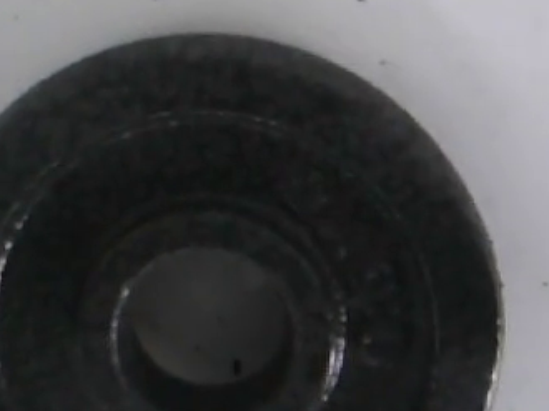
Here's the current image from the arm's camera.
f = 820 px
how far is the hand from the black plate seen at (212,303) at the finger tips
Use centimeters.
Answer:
approx 2.5 centimeters
